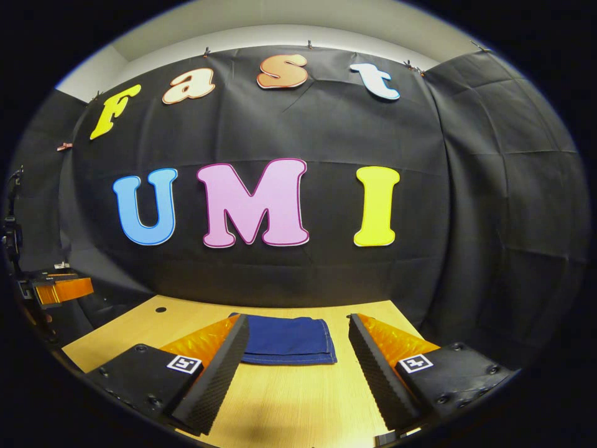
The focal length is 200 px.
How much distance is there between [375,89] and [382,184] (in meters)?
0.493

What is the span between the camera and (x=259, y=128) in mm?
609

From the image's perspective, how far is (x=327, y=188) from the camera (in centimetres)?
64.7

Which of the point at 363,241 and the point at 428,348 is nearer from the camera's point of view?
the point at 428,348

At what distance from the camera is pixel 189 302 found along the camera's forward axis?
733 mm

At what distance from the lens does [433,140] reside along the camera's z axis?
0.664 meters

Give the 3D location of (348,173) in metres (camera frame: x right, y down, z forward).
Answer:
(0.171, -0.196, 0.649)

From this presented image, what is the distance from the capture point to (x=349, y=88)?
0.616 meters

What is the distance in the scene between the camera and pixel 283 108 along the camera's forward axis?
60.8 centimetres

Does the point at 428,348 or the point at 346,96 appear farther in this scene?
the point at 346,96

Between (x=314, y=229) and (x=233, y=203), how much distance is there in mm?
284

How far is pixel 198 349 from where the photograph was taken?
0.077 meters

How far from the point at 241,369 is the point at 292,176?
0.662 meters

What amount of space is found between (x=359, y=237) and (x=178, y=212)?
0.648 meters

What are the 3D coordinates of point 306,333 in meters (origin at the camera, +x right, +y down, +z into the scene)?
(0.029, 0.385, 0.541)

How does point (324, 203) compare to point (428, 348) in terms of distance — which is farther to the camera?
point (324, 203)

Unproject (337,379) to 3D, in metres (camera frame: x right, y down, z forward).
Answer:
(0.098, 0.423, 0.340)

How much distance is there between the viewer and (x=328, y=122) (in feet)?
2.055

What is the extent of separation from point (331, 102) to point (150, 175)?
751mm

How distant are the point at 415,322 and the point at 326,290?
0.536m

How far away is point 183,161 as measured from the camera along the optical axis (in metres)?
0.604
